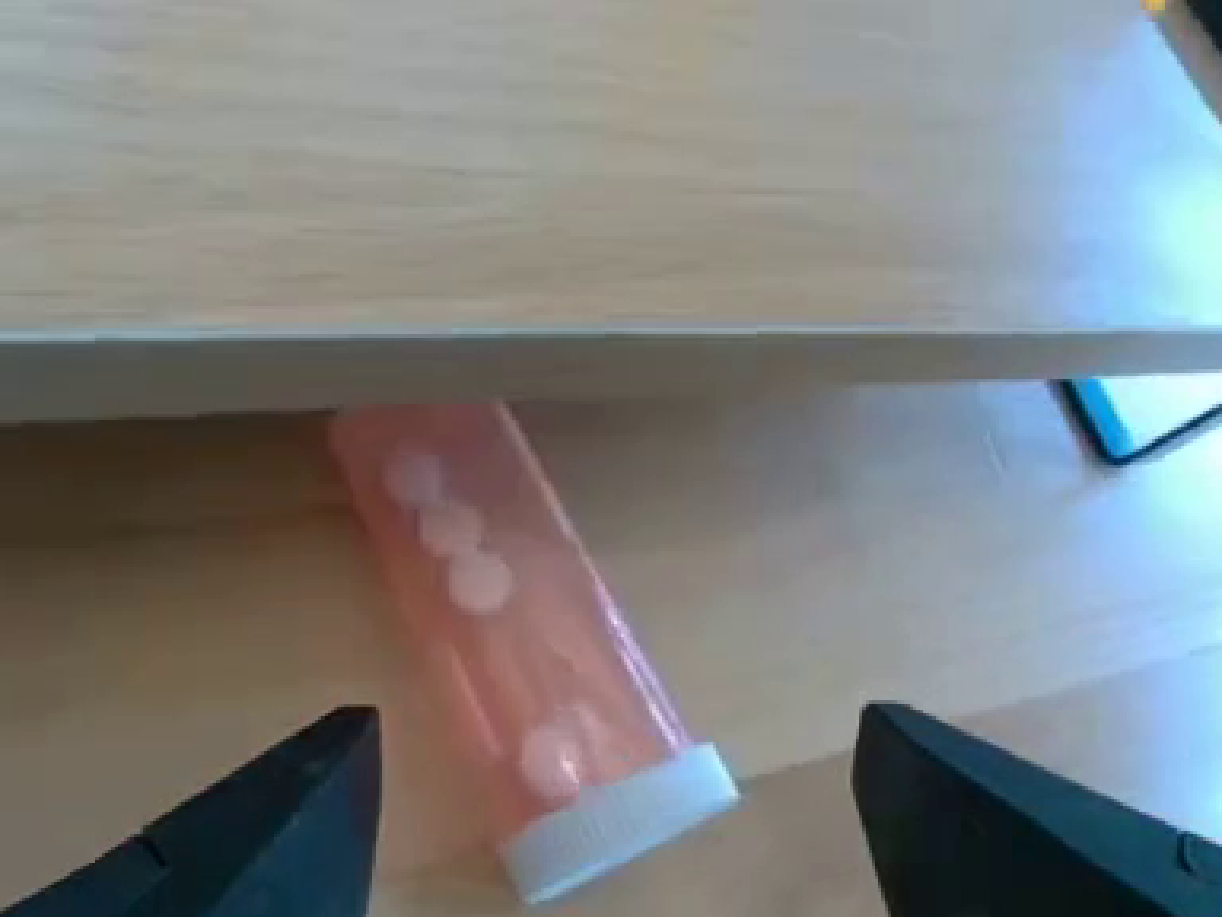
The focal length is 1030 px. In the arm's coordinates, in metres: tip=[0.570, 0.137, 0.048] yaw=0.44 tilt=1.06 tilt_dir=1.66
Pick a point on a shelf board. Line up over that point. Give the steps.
Shelf board: at (377, 157)
Going straight down, the gripper lands at: (454, 857)
Error right in the image ≈ -0.040 m
Error up in the image ≈ 0.051 m
Image right, in the arm's axes = (cos(yaw), sin(yaw)) = (cos(0.44), sin(0.44)) = (0.905, 0.426)
Image up, in the arm's axes = (-sin(yaw), cos(yaw)) = (-0.426, 0.905)
Move = error right * image right + error up * image up = -0.040 * (0.905, 0.426) + 0.051 * (-0.426, 0.905) = (-0.058, 0.029) m
Goal = tip + move = (0.570, 0.137) + (-0.058, 0.029) = (0.512, 0.166) m
Distance to move = sqrt((-0.058)^2 + 0.029^2) = 0.065 m
Lined up before the move (within 0.02 m)? 0.065 >= 0.02, so no
